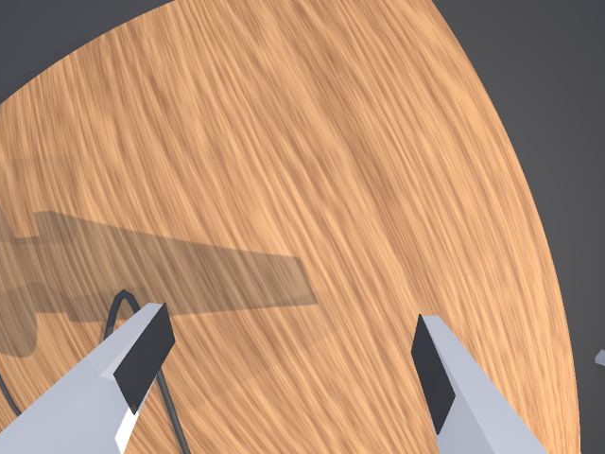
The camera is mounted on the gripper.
(1) Estimate the distance from the camera to pixel (329, 47). I need it in m.
Solution: 0.134 m
(2) Looking at this photo, what's the depth of pixel (576, 148) in m?
Solution: 1.216 m
(3) Distance from camera to pixel (536, 182): does it exceed 2 m? (yes/no)
Solution: No
(4) quick q: pixel (173, 12) under 0.068 m from the cam? (yes/no)
Solution: No
(5) What's the camera's distance to pixel (265, 127) in m?
Solution: 0.129 m
